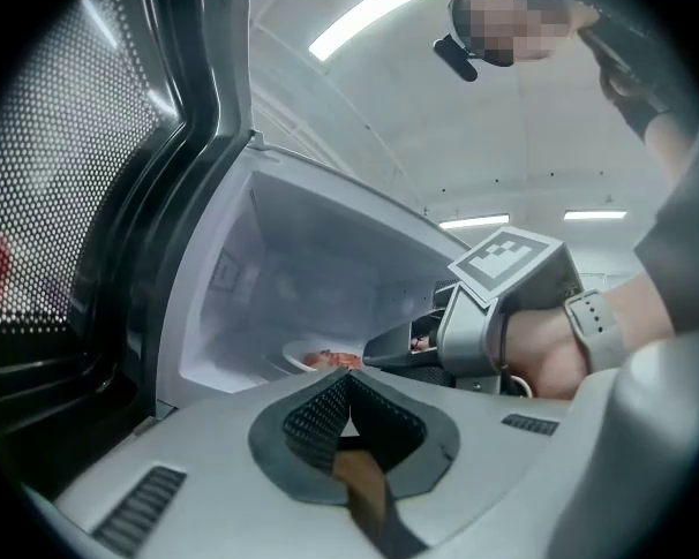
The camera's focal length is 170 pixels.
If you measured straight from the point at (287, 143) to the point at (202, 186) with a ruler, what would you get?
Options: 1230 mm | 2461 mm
2461 mm
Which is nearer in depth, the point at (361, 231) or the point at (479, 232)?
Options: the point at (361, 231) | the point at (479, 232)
the point at (361, 231)
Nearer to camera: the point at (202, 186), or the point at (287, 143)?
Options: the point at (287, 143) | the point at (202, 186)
the point at (202, 186)
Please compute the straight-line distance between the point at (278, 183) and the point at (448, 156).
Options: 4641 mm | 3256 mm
3256 mm
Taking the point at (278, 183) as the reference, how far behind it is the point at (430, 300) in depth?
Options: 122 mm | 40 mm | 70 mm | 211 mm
122 mm
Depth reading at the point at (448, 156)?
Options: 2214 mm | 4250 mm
2214 mm
